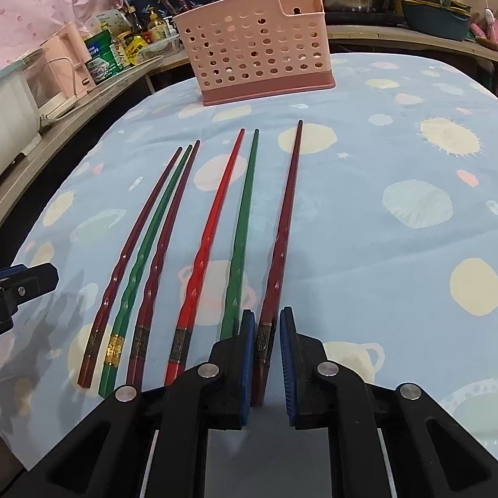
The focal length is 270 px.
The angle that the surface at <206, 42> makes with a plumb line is 1 degree.
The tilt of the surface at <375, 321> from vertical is 90 degrees.
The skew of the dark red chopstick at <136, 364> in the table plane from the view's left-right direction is 78 degrees.
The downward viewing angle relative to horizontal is 50 degrees.
